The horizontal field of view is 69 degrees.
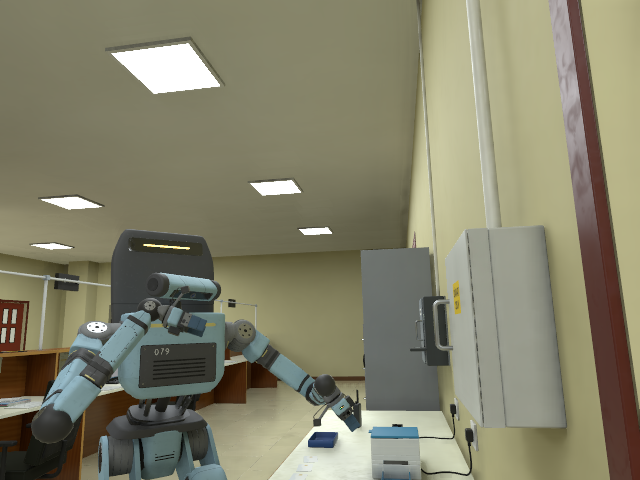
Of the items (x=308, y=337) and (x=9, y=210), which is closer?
(x=9, y=210)

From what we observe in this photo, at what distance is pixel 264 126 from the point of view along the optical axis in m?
4.423

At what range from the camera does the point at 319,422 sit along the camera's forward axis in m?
1.591

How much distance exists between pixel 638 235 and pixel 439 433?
1.908 meters

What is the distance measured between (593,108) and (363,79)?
3.292m

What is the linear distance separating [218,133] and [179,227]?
4533 mm

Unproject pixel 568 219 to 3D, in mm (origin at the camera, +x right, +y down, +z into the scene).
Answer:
(333, -28, 619)

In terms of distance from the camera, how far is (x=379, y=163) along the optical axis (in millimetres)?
5507

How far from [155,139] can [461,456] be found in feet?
13.393

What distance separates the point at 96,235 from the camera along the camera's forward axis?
30.345ft

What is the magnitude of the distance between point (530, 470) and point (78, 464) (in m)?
4.193

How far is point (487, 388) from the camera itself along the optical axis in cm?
68.7

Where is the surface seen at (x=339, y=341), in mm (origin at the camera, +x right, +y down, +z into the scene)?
(482, 2507, 11391)

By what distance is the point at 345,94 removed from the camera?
384.7cm

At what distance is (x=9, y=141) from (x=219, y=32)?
2975 millimetres

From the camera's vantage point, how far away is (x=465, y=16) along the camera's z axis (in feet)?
4.330

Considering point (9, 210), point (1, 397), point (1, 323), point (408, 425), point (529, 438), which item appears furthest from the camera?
point (1, 323)

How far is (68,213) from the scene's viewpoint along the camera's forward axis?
7.488 meters

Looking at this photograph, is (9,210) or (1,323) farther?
(1,323)

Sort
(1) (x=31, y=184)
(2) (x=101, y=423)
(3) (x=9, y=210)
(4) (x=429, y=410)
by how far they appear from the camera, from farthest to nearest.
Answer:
(3) (x=9, y=210), (1) (x=31, y=184), (2) (x=101, y=423), (4) (x=429, y=410)

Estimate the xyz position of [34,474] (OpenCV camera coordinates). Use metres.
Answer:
(-1.727, 1.419, 2.790)

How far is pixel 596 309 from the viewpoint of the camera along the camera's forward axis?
20.18 inches

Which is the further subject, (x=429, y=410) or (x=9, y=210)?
(x=9, y=210)
